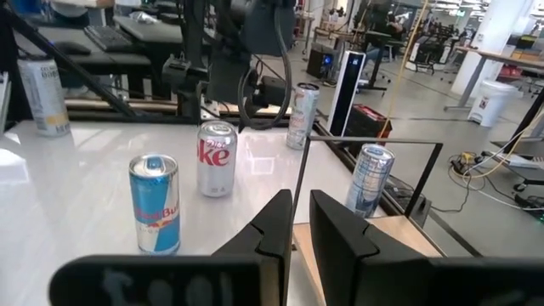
Q1. In the photo, does the blue-and-silver canned beverage at pixel (151,167) appear to the left of the hand?
A1. yes

Q2. Does the silver can at pixel (218,138) lie left or right of the jaws? Use a full sentence.
A2. Aligning the TCP with the silver can at pixel (218,138) requires a shift to the left.

Q3. How far ahead along the tool axis is the silver can at pixel (218,138) from the TCP, in cm? Use a full sentence.
A3. Along the tool axis, the silver can at pixel (218,138) sits beyond the tool tip by 31.4 centimetres.

